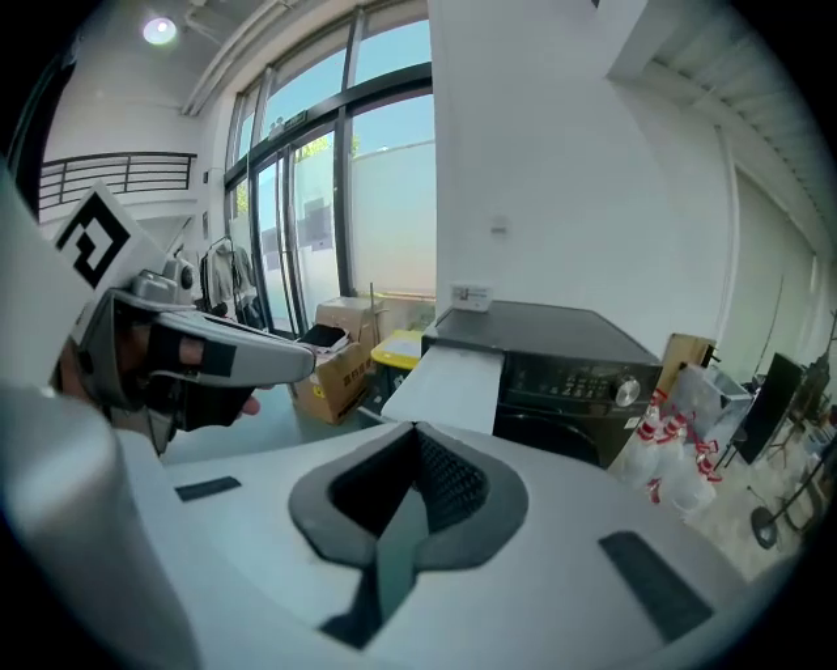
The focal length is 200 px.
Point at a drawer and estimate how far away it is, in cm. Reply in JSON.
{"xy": [453, 381], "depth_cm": 36.6}
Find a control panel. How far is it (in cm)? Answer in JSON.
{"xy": [577, 381], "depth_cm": 34.1}
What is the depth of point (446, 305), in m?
1.252
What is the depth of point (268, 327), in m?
2.496
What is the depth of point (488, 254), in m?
1.080
